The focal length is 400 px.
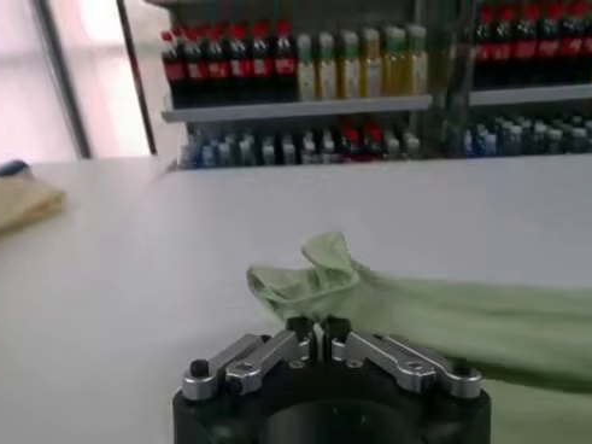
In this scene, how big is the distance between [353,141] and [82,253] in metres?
1.09

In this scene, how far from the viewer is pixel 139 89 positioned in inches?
46.31

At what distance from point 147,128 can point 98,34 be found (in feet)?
2.90

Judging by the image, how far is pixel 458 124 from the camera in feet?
4.05

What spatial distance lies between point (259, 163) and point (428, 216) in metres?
1.02

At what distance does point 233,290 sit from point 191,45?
1095mm

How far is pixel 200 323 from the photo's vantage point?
30.7 centimetres

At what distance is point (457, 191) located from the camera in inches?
19.49

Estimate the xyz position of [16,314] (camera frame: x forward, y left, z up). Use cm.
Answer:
(32.6, 23.2, -7.7)

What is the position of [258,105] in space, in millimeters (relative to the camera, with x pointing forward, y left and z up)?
(1268, 119, 371)

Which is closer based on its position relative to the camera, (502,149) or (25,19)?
(502,149)

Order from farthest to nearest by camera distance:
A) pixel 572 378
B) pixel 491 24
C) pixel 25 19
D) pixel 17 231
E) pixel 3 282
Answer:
1. pixel 25 19
2. pixel 491 24
3. pixel 17 231
4. pixel 3 282
5. pixel 572 378

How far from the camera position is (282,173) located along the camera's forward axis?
0.56m

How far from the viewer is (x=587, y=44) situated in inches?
48.15

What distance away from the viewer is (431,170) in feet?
1.82

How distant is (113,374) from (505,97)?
4.515 feet

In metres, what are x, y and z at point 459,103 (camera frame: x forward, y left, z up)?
(1.203, -0.500, 0.361)

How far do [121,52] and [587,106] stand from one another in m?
1.96

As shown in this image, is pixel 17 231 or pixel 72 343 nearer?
pixel 72 343

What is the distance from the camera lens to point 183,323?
1.009ft

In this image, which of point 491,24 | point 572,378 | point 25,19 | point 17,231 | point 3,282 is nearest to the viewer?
point 572,378

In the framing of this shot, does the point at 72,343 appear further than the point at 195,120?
No

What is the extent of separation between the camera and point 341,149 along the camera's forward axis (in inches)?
54.90
